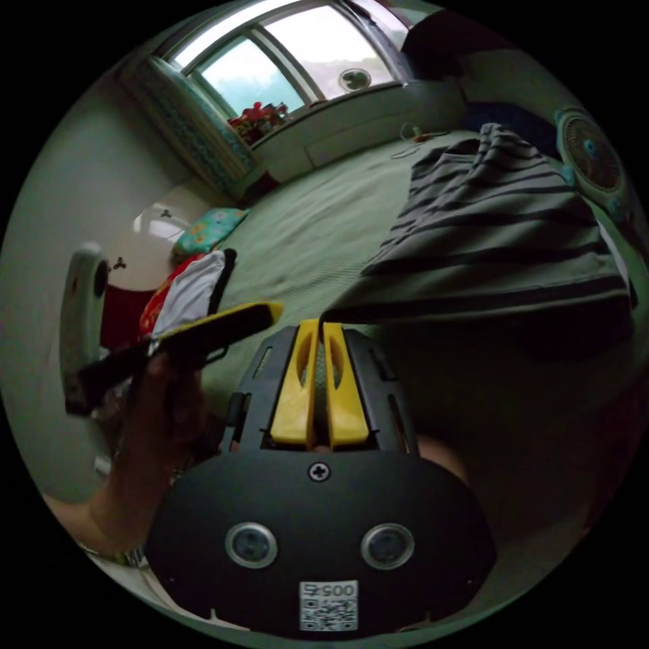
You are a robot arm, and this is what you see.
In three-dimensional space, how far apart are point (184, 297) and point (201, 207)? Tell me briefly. Straight line: 63.5 inches.
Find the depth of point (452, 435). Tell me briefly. Somewhere near 7.0 inches.
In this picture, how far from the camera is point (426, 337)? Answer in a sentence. The camera is 8.4 inches from point (426, 337).
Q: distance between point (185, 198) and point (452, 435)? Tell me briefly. Straight line: 93.1 inches.
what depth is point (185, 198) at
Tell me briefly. About 50.3 inches.
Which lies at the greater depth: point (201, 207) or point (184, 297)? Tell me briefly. Point (201, 207).
